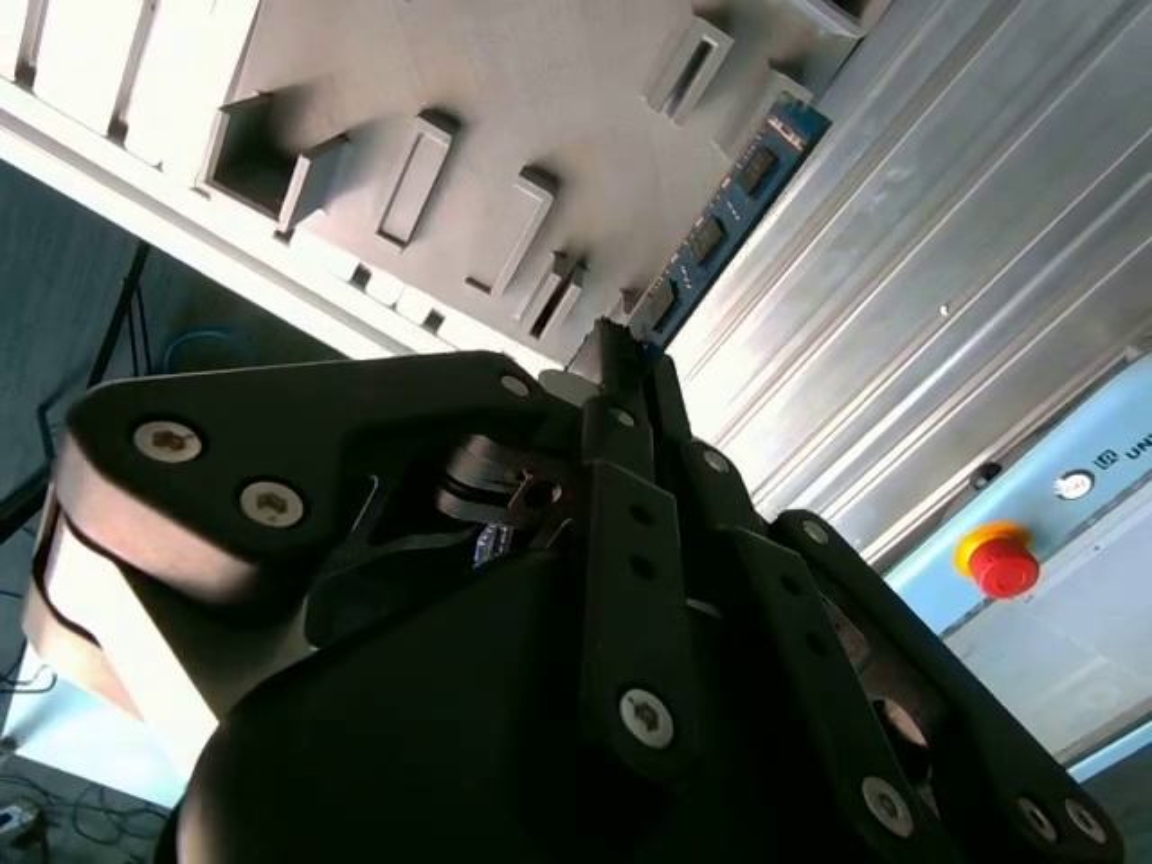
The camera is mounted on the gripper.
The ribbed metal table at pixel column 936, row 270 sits 32.1 cm from the camera.
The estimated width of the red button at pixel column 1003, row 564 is 3.3 cm.
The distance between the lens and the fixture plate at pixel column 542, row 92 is 28.5 cm.
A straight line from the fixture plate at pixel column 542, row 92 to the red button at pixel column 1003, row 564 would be 29.8 cm long.
